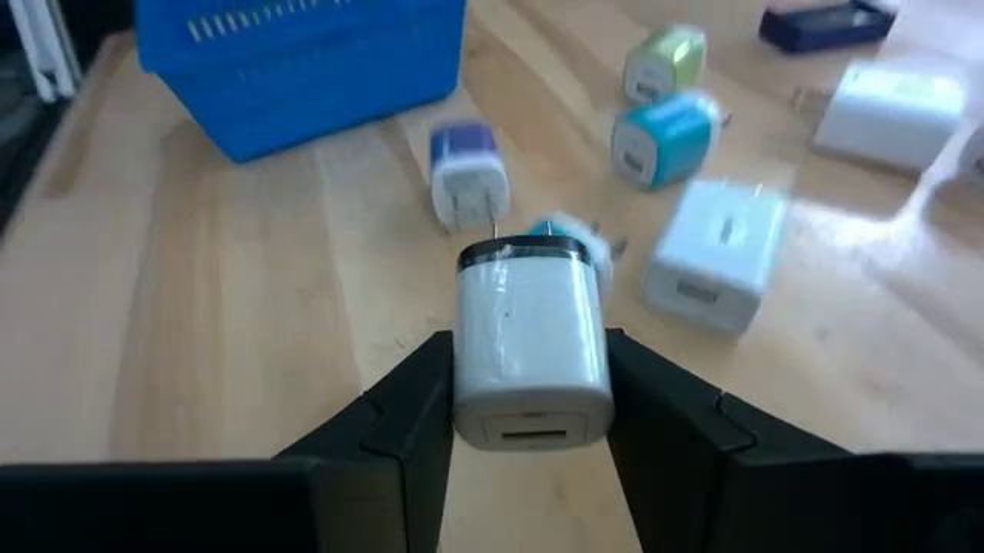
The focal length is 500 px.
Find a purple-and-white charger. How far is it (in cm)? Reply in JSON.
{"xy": [463, 169], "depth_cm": 18.7}
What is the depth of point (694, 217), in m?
0.166
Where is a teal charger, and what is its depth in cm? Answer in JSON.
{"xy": [666, 137], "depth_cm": 19.6}
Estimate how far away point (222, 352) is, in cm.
17.2
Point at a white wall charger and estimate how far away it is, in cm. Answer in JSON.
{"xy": [529, 341], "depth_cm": 9.0}
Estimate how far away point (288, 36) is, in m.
0.215
